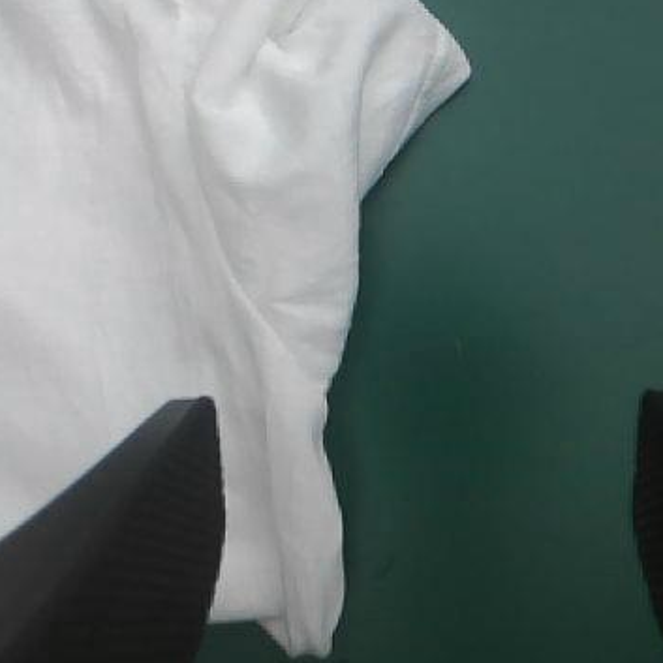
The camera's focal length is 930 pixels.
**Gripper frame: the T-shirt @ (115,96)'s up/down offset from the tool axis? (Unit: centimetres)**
Up by 0.2 centimetres.

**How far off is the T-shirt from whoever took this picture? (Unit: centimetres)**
30.7 centimetres.

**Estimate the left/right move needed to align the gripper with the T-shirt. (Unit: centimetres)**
Left by 9.8 centimetres.

